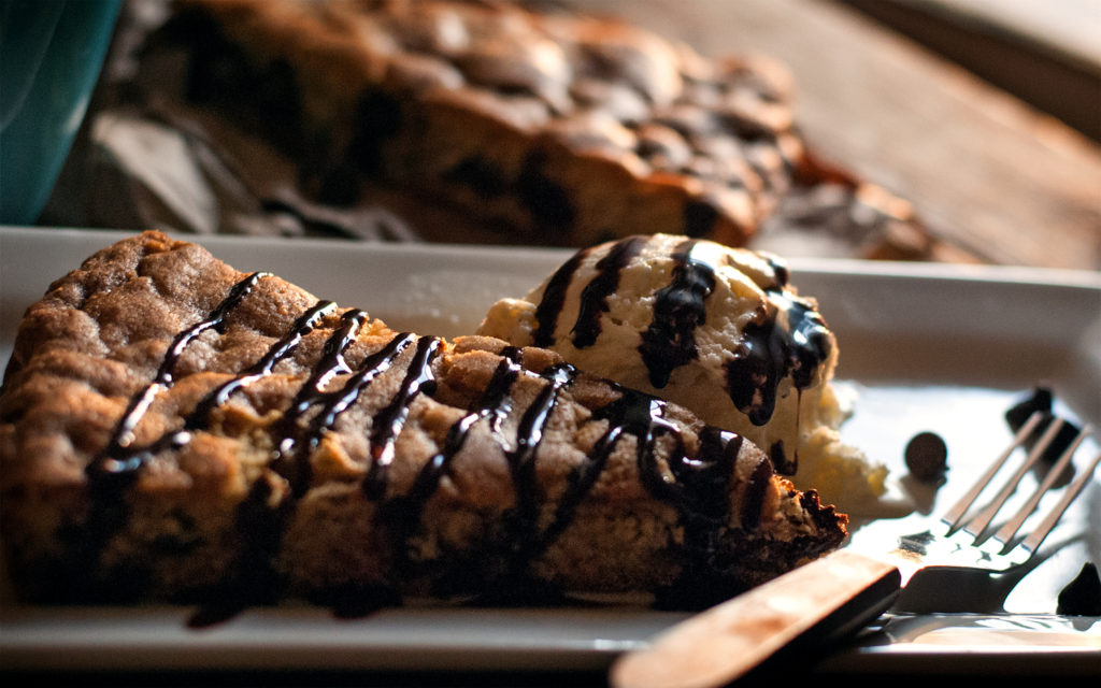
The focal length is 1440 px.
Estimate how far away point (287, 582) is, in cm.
20.5
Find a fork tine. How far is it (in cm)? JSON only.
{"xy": [1041, 490], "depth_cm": 24.3}
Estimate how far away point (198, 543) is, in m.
0.201
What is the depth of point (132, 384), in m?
0.207
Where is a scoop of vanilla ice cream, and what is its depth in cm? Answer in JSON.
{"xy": [705, 347], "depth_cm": 23.4}
